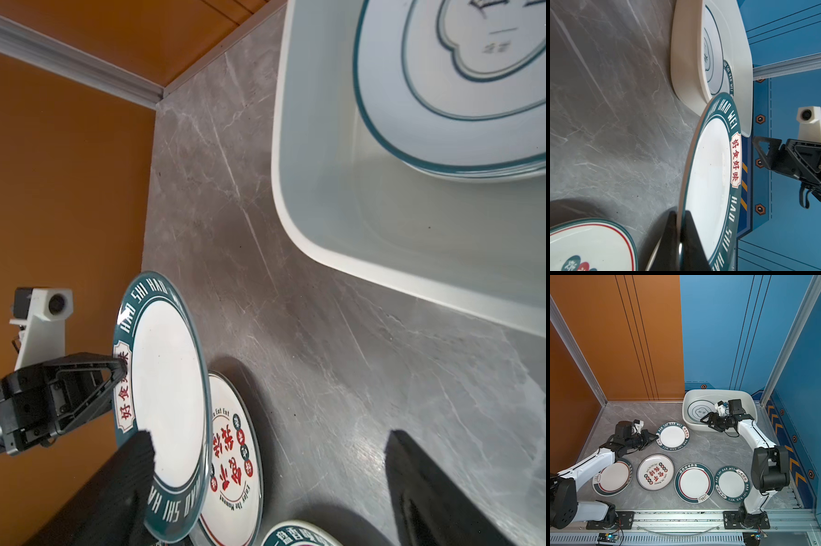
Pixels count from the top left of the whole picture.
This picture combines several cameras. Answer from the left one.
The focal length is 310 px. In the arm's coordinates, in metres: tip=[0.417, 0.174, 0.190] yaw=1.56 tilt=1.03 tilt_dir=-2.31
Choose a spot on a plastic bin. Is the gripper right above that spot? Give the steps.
Plastic bin: at (460, 239)
Going straight down, the gripper lands at: (474, 374)
Error right in the image: about 0.000 m
Error up in the image: about 0.083 m
Image right, in the arm's axes = (cos(yaw), sin(yaw)) = (cos(1.56), sin(1.56)) = (0.011, 1.000)
Image up, in the arm's axes = (-sin(yaw), cos(yaw)) = (-1.000, 0.011)
Move = error right * image right + error up * image up = 0.000 * (0.011, 1.000) + 0.083 * (-1.000, 0.011) = (-0.083, 0.001) m
New position = tip + move = (0.417, 0.174) + (-0.083, 0.001) = (0.334, 0.175) m
Length of the move = sqrt((-0.083)^2 + 0.001^2) = 0.083 m
Lined up (within 0.02 m)? 0.083 >= 0.02, so no
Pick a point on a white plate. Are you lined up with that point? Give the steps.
White plate: at (532, 93)
Going straight down, the gripper lands at: (474, 374)
Error right in the image: about 0.049 m
Error up in the image: about 0.146 m
Image right, in the arm's axes = (cos(yaw), sin(yaw)) = (cos(1.56), sin(1.56)) = (0.011, 1.000)
Image up, in the arm's axes = (-sin(yaw), cos(yaw)) = (-1.000, 0.011)
Move = error right * image right + error up * image up = 0.049 * (0.011, 1.000) + 0.146 * (-1.000, 0.011) = (-0.145, 0.051) m
New position = tip + move = (0.417, 0.174) + (-0.145, 0.051) = (0.272, 0.225) m
Length of the move = sqrt((-0.145)^2 + 0.051^2) = 0.154 m
Lined up (within 0.02 m)? 0.154 >= 0.02, so no
